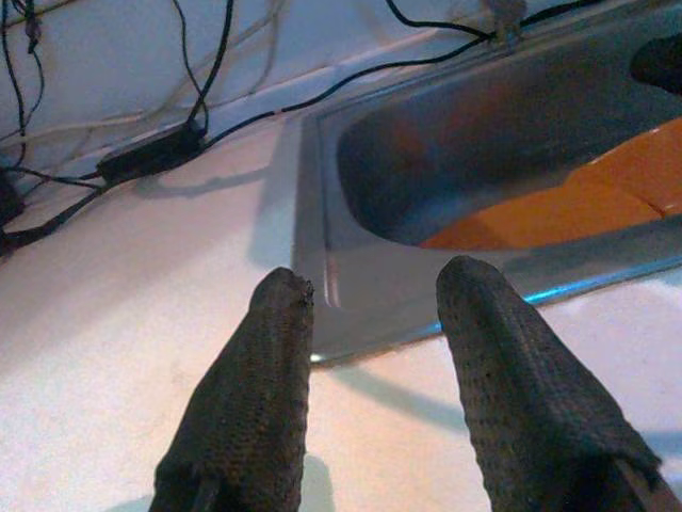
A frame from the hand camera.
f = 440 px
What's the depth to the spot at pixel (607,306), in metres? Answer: 0.148 metres, roughly.
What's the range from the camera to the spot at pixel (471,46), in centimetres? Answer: That's 52.2 centimetres.
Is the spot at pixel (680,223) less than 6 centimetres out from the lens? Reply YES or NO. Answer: NO
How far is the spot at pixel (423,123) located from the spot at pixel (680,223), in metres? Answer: It comes to 0.360 metres.
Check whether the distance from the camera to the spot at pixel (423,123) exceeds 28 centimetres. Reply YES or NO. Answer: YES
